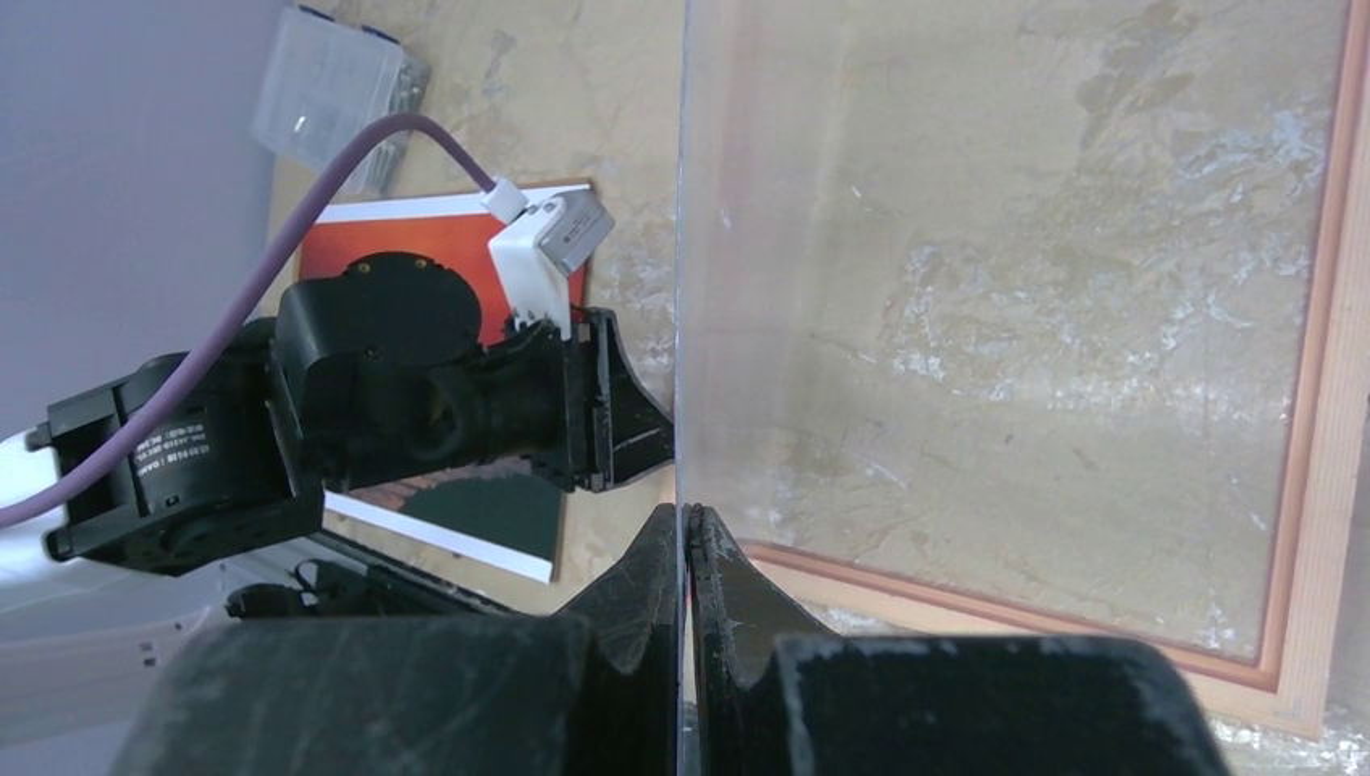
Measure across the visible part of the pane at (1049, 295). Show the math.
Physical size ≈ 32.8 cm
Endpoints: (682, 246), (1301, 330)
Size in pixels = √((1301 - 682)² + (330 - 246)²) = 625 px
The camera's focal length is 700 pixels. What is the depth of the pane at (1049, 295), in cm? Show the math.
Distance from the camera = focal length × physical size / size in pixels = 700 × 32.8 / 625 = 36.7 cm
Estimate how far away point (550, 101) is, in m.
0.549
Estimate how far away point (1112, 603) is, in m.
0.339
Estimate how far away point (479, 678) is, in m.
0.032
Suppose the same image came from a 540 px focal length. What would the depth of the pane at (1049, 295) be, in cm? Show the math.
Distance from the camera = focal length × physical size / size in pixels = 540 × 32.8 / 625 = 28.3 cm
